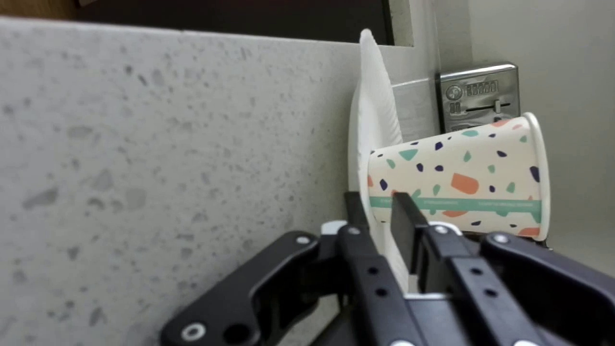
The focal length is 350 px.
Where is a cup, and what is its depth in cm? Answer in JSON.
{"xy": [456, 178], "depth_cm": 19.4}
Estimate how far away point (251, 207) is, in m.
0.13
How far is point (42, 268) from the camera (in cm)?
6.6
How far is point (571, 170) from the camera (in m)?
1.12
